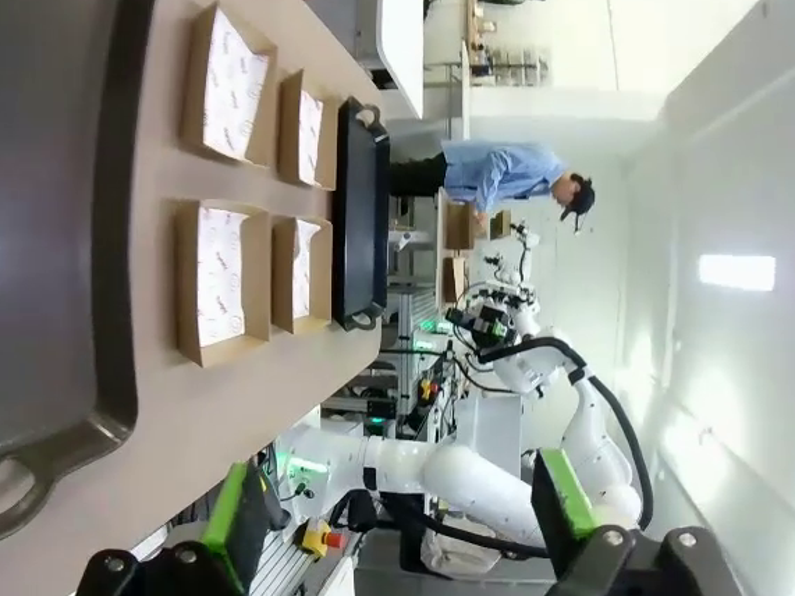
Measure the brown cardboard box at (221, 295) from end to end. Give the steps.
Actual size ≈ 15.7 cm
Edge pixels: (221, 361), (223, 201)
Apparent size = √((223 - 221)² + (361 - 201)²) = 160 px
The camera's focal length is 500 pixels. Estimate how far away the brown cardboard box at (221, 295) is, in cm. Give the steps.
Distance = focal length · actual size / apparent size = 500 · 15.7 / 160 = 49.1 cm
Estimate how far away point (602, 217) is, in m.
4.767
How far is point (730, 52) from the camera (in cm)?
276.9
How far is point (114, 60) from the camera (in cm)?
29.1
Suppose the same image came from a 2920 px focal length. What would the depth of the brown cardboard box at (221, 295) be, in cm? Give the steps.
Distance = focal length · actual size / apparent size = 2920 · 15.7 / 160 = 286.5 cm
